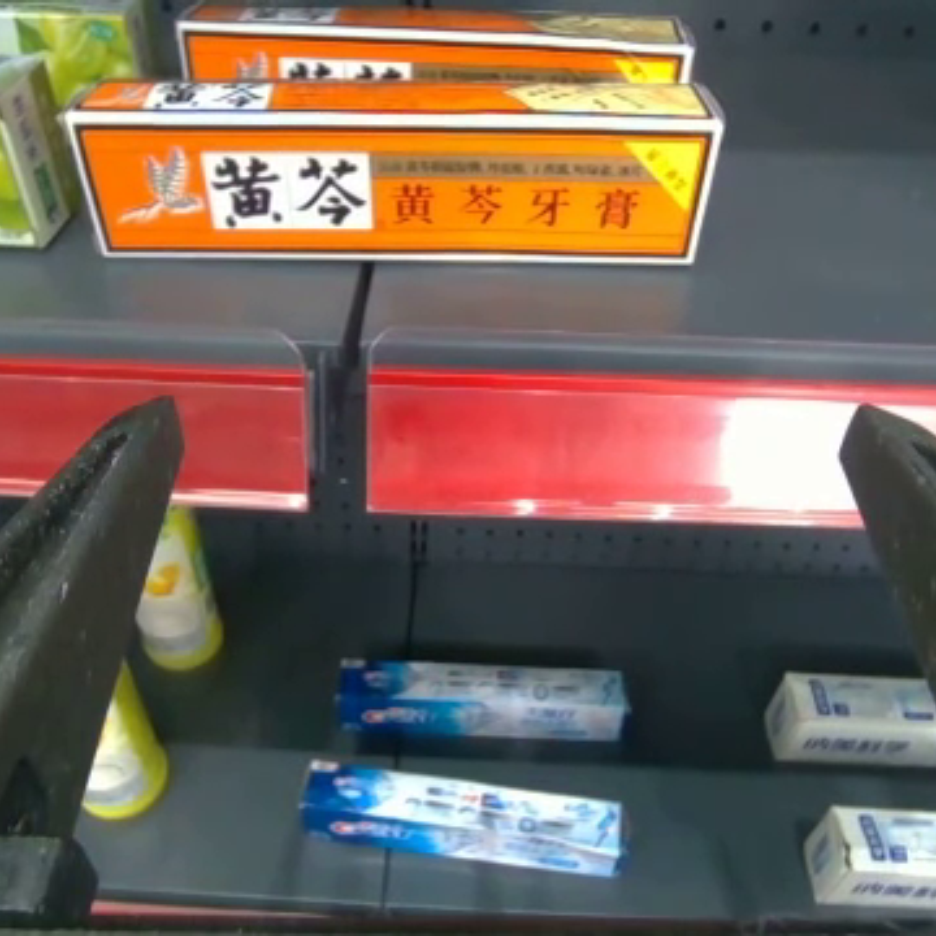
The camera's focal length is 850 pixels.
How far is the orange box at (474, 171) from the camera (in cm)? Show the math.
True size ≈ 18.8 cm
Opposite edges: (81, 168), (710, 173)
Apparent size = √((710 − 81)² + (173 − 168)²) = 629 px
Depth = focal length × true size / apparent size = 850 × 18.8 / 629 = 25.4 cm
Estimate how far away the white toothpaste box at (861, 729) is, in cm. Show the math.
True size ≈ 6.0 cm
Opposite edges: (860, 761), (864, 676)
Apparent size = √((864 − 860)² + (761 − 676)²) = 85 px
Depth = focal length × true size / apparent size = 850 × 6.0 / 85 = 60.0 cm
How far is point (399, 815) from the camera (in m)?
0.551
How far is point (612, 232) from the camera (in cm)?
26.5
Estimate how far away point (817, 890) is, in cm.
54.2
